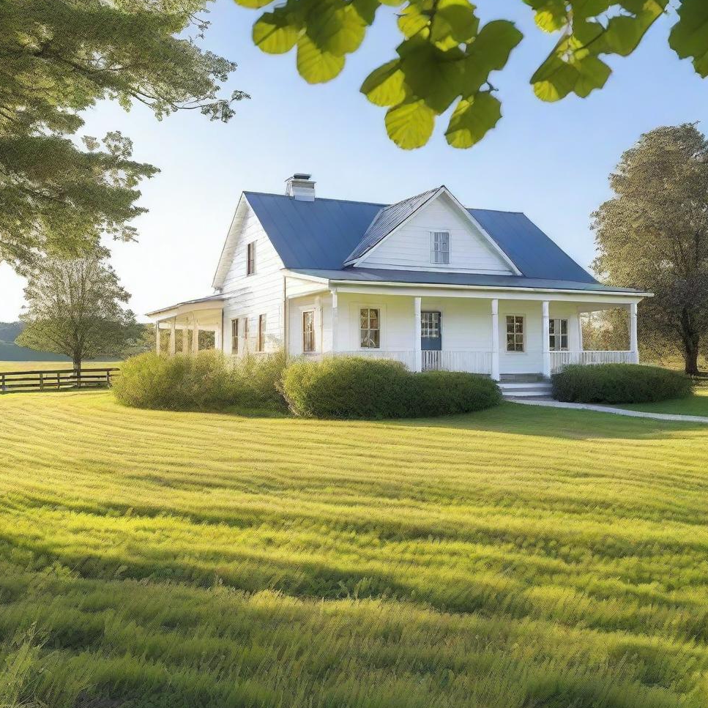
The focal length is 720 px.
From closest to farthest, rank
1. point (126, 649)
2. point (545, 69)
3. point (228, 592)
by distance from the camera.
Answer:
point (545, 69), point (126, 649), point (228, 592)

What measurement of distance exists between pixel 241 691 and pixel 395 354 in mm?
19671

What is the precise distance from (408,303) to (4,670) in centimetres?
2224

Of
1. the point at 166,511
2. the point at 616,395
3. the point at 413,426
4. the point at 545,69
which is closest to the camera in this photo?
the point at 545,69

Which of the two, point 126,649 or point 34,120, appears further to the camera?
point 34,120

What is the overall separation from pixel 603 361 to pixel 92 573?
23360 mm

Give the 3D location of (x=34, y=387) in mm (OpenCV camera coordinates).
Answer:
(-16479, 1739, 36875)

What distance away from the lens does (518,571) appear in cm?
582

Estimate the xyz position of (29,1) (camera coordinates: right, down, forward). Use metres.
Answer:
(-4.30, -4.67, 9.47)

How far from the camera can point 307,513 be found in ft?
24.8

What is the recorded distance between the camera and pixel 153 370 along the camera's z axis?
2197cm

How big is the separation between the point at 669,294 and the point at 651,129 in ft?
30.3

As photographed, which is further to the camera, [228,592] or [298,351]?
[298,351]

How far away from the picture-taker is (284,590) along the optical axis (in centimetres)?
509

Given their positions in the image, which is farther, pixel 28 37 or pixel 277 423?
pixel 277 423

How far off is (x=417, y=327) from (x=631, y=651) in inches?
728

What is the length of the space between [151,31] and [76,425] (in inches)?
419

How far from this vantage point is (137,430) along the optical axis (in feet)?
53.9

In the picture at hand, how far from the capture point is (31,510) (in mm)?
7793

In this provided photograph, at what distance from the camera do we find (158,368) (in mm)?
21834

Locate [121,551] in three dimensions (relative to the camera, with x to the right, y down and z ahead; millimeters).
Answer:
(-1950, 1655, 5992)

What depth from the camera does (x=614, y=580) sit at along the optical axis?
5738 mm

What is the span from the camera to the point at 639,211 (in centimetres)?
3735
